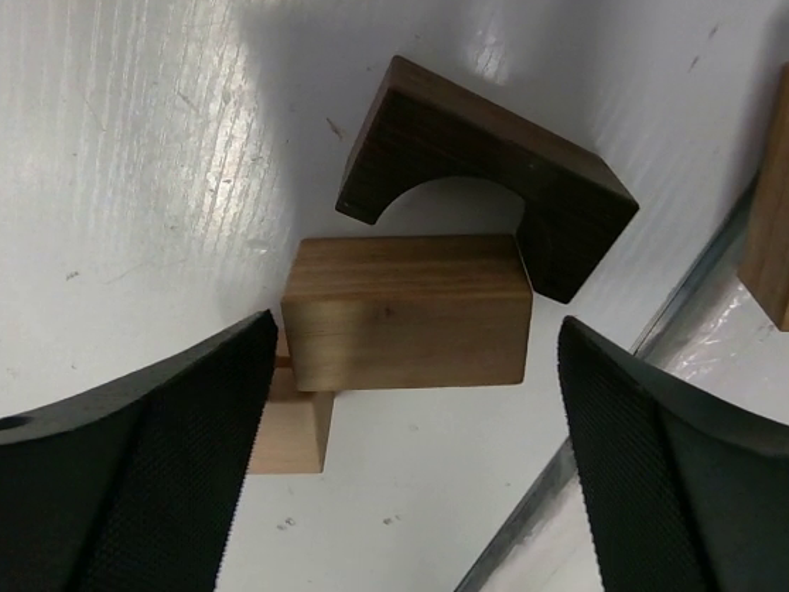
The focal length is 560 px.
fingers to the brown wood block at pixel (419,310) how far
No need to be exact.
2 centimetres
